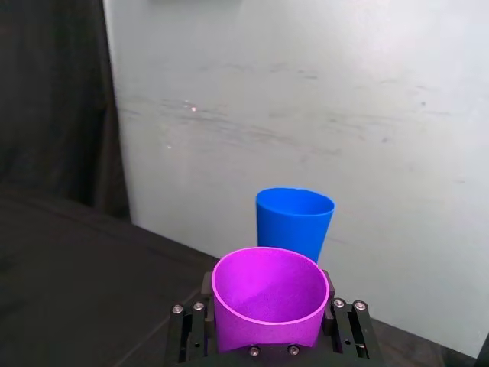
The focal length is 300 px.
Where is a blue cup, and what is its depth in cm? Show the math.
Position in the image: (293, 215)
Edge pixels: (257, 210), (326, 229)
Span in pixels = √((326 - 257)² + (229 - 210)²) = 72 px
Physical span ≈ 5.4 cm
Depth = focal length × physical span / span in pixels = 300 × 5.4 / 72 = 22.5 cm
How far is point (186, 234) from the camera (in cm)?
88.9
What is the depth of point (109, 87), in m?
0.845
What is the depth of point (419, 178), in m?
0.535
